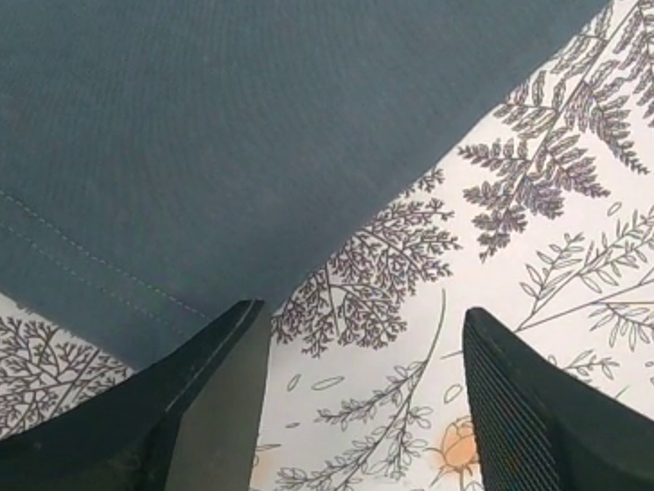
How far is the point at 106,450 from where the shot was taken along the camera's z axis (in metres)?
0.074

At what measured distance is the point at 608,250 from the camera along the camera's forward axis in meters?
0.201

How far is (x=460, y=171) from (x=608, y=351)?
8.2cm

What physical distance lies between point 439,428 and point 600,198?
0.083m

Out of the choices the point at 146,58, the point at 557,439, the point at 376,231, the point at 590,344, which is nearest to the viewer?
the point at 557,439

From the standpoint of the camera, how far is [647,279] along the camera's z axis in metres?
0.208

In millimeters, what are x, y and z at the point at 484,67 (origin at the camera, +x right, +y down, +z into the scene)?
(39, -44, 172)

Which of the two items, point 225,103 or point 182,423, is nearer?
point 182,423

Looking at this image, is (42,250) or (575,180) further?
(575,180)

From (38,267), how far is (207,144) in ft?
0.159

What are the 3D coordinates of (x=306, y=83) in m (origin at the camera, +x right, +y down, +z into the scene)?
(-0.005, -0.038, 0.164)

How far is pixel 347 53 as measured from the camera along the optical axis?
16.4 cm

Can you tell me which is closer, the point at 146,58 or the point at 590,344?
the point at 146,58

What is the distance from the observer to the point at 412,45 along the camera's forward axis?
166 mm

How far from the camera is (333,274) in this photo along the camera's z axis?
0.610 ft

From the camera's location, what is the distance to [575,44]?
17.4 centimetres

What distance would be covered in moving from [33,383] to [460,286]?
0.114 meters

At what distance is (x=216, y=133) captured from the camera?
16.5 cm

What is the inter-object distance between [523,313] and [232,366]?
11.4 centimetres

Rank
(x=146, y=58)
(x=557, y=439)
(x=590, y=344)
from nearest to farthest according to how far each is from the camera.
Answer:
(x=557, y=439), (x=146, y=58), (x=590, y=344)

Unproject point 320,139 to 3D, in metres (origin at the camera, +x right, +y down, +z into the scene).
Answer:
(-0.001, -0.026, 0.171)

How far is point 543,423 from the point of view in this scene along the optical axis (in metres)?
0.083

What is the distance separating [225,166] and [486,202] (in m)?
0.069
